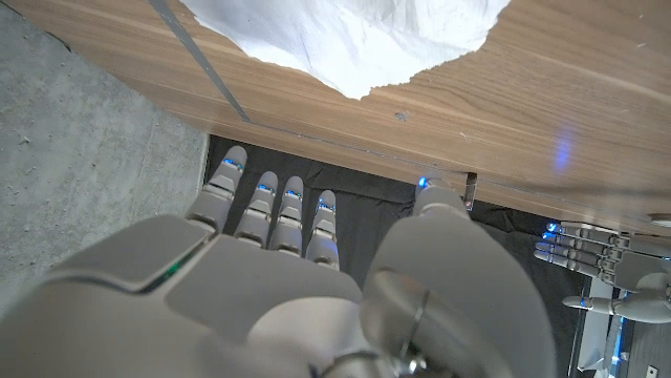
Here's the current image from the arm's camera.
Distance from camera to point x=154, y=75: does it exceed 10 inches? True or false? True
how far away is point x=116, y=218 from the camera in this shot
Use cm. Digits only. 50.5
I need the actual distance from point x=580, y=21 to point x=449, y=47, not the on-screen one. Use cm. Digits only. 7.1
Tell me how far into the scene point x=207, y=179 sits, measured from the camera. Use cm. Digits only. 85.1
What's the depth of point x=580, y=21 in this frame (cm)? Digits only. 14.2
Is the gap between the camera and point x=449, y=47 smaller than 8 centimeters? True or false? False
